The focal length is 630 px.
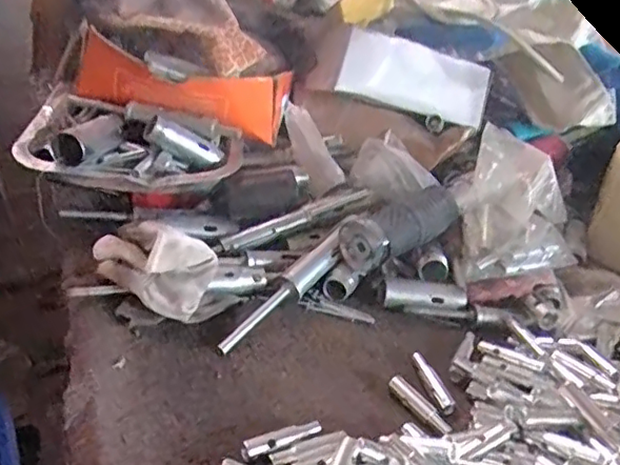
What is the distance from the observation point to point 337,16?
61.3 cm

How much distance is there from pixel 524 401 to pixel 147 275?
0.884 feet

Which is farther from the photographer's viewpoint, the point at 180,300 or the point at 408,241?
the point at 408,241

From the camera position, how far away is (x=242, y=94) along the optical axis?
0.565 metres

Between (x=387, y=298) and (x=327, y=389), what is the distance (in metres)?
0.106

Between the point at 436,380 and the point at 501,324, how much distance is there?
0.098 m

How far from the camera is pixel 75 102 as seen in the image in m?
0.596

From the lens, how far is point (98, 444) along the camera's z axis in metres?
0.353

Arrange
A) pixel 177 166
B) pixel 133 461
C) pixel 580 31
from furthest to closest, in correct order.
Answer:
1. pixel 580 31
2. pixel 177 166
3. pixel 133 461

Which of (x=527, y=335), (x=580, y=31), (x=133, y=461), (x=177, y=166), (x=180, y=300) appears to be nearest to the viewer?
(x=133, y=461)

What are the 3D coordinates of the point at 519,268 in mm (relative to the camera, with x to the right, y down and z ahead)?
(175, 30, 525)

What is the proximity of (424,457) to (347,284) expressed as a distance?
0.176 meters

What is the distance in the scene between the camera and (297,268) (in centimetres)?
49.4

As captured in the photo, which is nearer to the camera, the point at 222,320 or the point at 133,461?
the point at 133,461

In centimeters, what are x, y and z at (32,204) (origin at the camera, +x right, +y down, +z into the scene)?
(-43.0, -4.3, 97.2)

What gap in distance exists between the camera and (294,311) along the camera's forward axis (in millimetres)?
488

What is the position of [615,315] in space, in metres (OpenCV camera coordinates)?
(0.262, 0.071, 0.540)

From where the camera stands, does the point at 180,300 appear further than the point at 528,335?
No

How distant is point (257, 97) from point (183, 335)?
0.778 feet

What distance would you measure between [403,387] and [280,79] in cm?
31.7

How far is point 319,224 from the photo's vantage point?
0.555 metres

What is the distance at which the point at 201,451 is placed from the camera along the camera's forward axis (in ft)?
1.199

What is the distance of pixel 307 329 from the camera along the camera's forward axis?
47.6 cm
